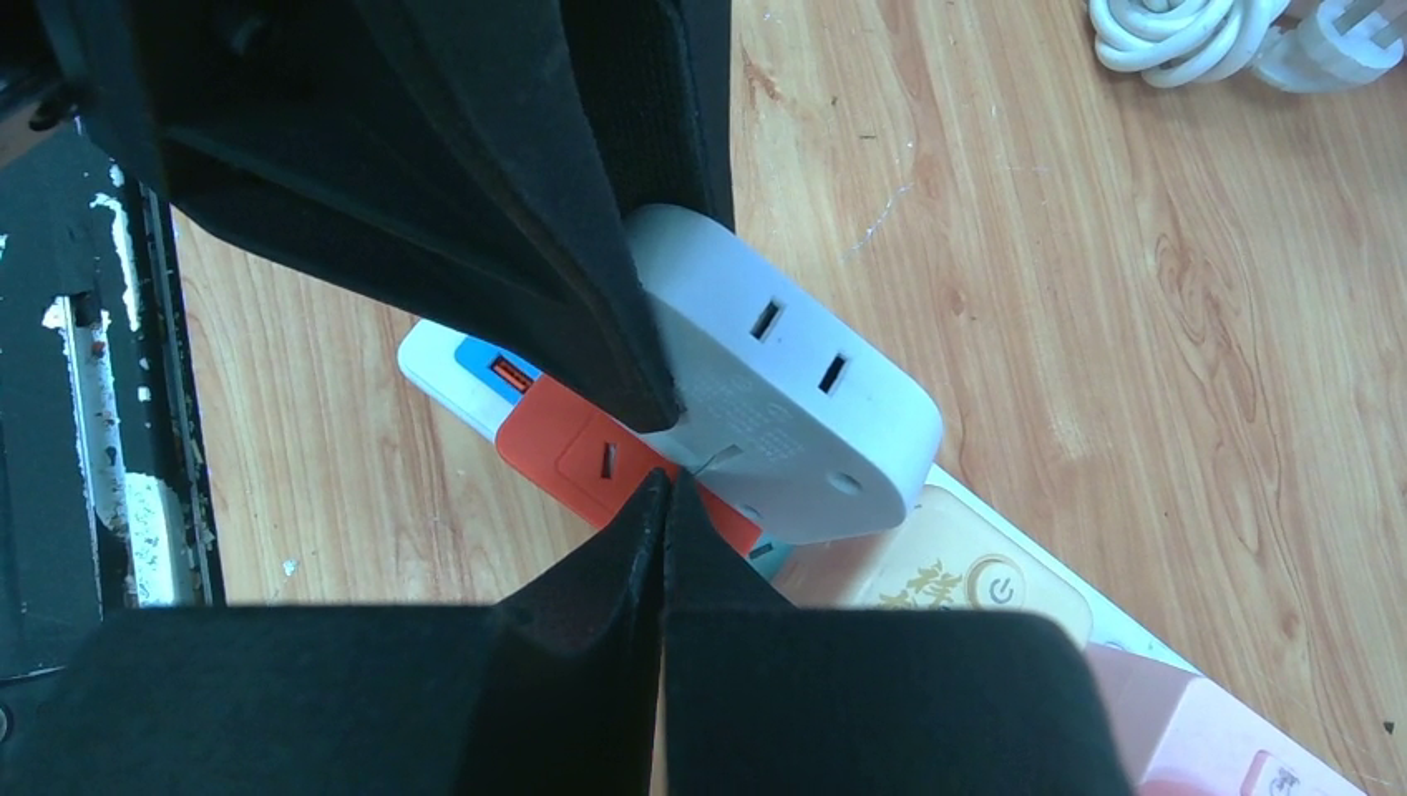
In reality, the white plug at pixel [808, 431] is 47 mm wide.
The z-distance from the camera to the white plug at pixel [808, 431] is 104 mm.
